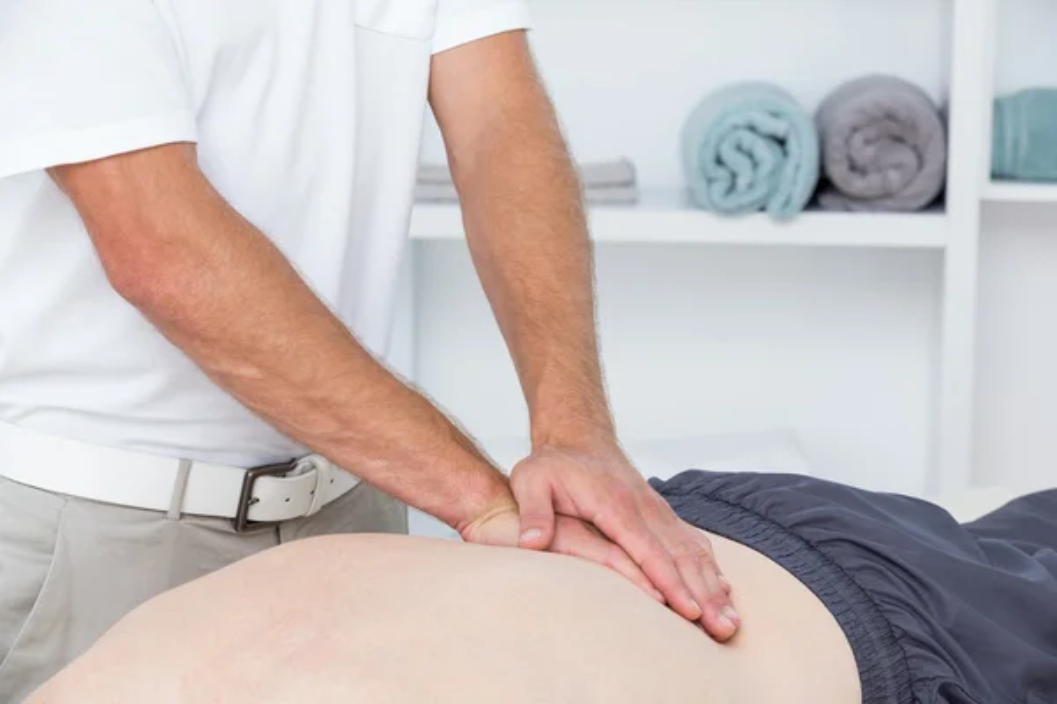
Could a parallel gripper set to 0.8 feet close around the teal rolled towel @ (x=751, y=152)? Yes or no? yes
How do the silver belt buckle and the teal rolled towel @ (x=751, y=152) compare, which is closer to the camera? the silver belt buckle
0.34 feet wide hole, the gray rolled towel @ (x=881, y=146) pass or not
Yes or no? no
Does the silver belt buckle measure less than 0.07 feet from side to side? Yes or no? no
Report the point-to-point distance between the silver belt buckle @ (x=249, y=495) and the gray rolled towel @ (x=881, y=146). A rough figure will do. ~3 feet
